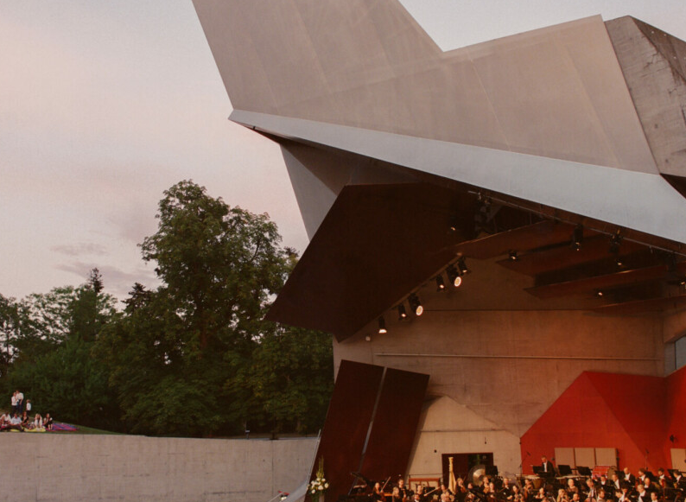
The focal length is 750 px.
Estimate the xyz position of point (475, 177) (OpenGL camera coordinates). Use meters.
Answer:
(2.36, 1.31, -13.37)

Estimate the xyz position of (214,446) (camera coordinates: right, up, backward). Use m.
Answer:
(-4.37, -6.62, -25.97)

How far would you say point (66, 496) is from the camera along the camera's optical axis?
23084 mm

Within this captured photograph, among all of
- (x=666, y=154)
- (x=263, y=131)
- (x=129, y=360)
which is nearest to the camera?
(x=666, y=154)

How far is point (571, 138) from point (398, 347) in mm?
12001

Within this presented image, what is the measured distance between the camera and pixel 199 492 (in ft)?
83.3

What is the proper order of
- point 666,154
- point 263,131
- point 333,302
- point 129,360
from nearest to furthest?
point 666,154 < point 263,131 < point 333,302 < point 129,360

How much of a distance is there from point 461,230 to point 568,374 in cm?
781

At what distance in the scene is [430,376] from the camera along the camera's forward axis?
23.7m

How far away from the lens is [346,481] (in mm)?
21698

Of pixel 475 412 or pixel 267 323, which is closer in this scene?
pixel 475 412

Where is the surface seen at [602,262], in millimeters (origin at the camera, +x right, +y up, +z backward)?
(6727, -280, -19552)

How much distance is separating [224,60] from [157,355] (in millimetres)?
21710

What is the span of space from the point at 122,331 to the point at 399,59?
919 inches

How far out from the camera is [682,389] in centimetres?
2181

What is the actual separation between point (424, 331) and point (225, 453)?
8208 mm

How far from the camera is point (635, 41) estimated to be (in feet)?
42.1

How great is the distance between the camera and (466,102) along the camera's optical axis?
1370 centimetres

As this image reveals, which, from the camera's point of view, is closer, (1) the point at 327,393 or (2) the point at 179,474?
(2) the point at 179,474

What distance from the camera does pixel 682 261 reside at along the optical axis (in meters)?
16.5

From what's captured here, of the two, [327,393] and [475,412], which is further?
[327,393]

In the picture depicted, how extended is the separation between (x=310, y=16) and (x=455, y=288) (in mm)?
11201

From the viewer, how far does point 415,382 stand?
23.1 m
